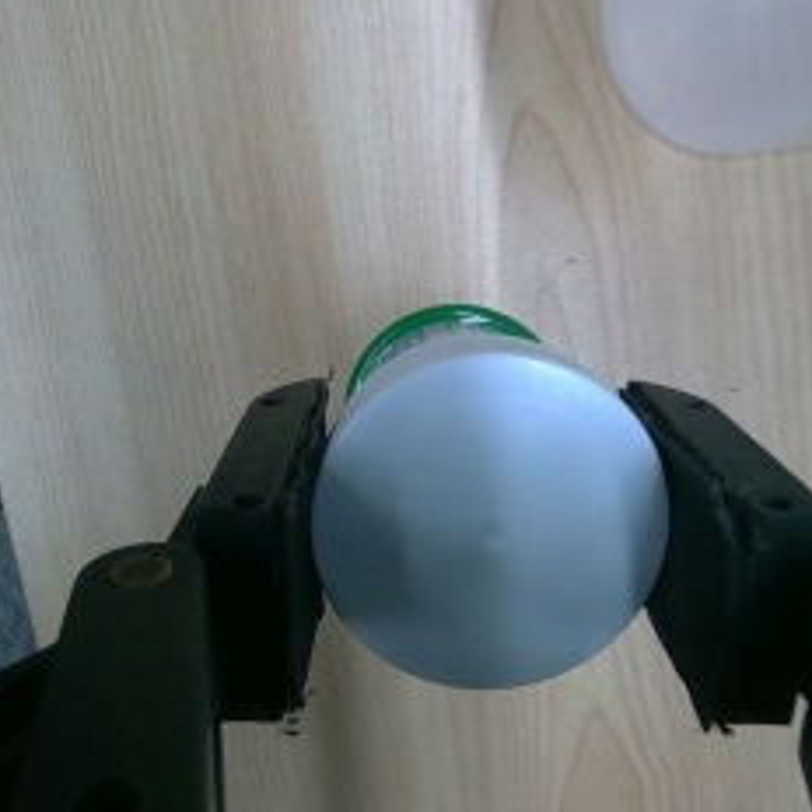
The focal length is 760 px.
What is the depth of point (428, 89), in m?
0.17
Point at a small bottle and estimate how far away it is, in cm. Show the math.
Pixel: (488, 505)
Opposite edges: (327, 449), (660, 566)
Apparent size = sqrt((660 - 327)**2 + (566 - 449)**2) = 353 px
True size ~ 4.0 cm
Depth = focal length * true size / apparent size = 760 * 4.0 / 353 = 8.6 cm
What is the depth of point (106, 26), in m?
0.16
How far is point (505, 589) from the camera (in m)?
0.09
